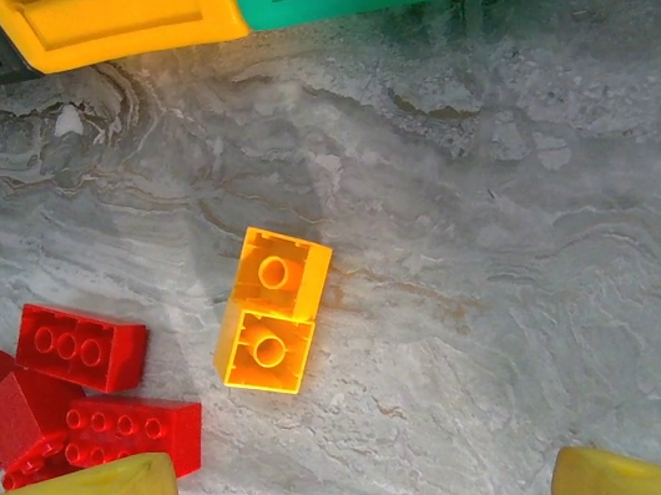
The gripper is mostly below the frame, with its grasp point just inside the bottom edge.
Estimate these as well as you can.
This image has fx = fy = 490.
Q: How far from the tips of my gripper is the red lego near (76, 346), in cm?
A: Approximately 19.6 cm
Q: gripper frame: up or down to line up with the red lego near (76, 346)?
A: Down
